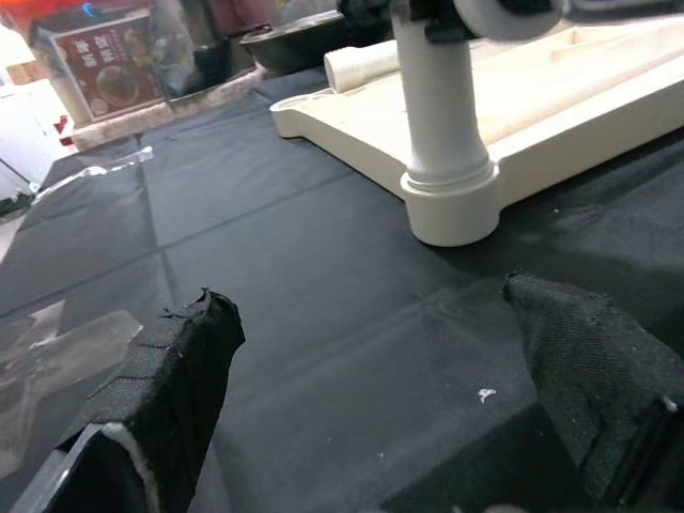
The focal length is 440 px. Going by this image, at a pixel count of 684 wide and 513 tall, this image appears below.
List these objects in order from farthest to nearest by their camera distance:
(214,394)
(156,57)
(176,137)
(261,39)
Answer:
(156,57) → (261,39) → (176,137) → (214,394)

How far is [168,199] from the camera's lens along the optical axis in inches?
16.81

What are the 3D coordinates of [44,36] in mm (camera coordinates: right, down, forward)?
(-645, -462, 932)

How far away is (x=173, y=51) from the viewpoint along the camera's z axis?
1.023 metres

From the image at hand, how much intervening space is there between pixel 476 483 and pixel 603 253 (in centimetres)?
13.2

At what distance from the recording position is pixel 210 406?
0.277ft

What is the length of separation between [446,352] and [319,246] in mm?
124

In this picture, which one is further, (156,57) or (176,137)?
(156,57)

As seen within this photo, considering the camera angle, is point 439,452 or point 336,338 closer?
point 439,452

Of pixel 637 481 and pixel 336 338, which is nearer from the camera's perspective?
pixel 637 481

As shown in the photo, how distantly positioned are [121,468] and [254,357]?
14.9 cm

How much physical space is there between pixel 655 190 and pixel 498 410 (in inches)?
6.82

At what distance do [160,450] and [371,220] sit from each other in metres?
0.240

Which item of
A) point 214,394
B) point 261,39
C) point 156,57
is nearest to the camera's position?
point 214,394

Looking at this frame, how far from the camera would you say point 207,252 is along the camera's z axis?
312 millimetres

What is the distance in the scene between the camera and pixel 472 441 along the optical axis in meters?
0.148

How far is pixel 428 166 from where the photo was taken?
8.87 inches

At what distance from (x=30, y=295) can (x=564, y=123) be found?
1.240 feet

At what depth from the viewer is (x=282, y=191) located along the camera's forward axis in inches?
14.77

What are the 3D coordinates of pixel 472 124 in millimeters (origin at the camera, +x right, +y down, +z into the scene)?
(60, -65, 217)

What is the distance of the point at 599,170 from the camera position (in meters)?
0.279

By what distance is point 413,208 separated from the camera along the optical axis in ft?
0.808

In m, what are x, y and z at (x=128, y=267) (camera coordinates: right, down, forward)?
(-0.161, 0.008, 0.321)
